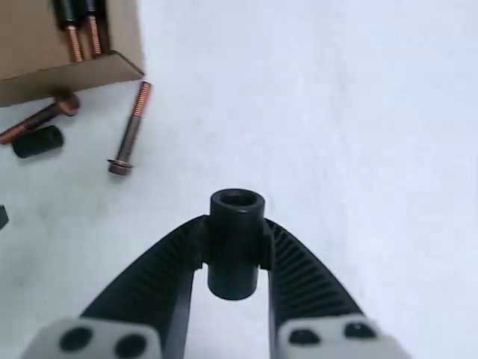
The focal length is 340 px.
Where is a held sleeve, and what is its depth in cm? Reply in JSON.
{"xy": [237, 213], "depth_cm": 12.4}
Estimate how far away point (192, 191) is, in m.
0.267
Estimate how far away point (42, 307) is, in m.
0.280
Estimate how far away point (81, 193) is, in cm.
27.5
